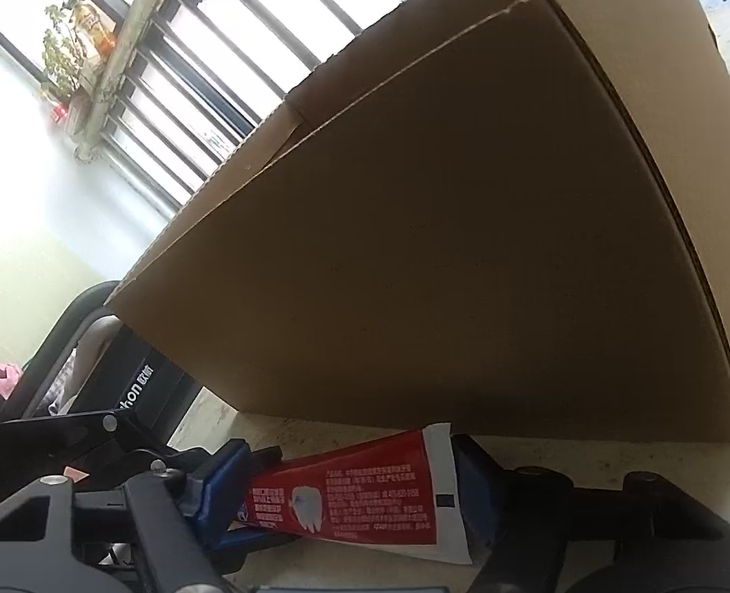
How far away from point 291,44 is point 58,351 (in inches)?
26.34

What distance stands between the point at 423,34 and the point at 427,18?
1.0 centimetres

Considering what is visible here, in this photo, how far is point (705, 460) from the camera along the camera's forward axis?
108 millimetres

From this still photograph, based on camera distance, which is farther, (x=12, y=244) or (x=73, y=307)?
(x=12, y=244)

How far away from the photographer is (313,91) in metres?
0.352

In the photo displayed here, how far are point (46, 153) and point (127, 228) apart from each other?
409 millimetres

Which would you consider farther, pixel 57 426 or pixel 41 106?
pixel 41 106

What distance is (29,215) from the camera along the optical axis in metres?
1.067

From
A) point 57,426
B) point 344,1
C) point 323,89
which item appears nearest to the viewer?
point 57,426

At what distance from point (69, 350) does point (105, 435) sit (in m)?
0.359

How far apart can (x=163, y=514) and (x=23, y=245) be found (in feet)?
4.124

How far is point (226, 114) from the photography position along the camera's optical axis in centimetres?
112.4

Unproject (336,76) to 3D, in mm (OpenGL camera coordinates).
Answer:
(-19, 150, -329)

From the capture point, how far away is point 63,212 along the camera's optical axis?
1.481 m

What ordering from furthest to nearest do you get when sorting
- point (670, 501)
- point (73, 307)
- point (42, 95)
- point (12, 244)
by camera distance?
1. point (42, 95)
2. point (12, 244)
3. point (73, 307)
4. point (670, 501)

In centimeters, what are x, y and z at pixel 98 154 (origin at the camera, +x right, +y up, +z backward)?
(-90.3, 49.5, -155.2)

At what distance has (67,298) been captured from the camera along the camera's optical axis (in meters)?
1.095

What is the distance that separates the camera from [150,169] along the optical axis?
58.43 inches

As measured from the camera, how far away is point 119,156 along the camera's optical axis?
150.9 centimetres

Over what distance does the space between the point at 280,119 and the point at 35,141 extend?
5.113ft

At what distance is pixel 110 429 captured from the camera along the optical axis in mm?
244

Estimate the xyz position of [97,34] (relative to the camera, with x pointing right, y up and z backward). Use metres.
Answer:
(-0.686, 0.692, -1.085)

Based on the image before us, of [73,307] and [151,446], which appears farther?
[73,307]
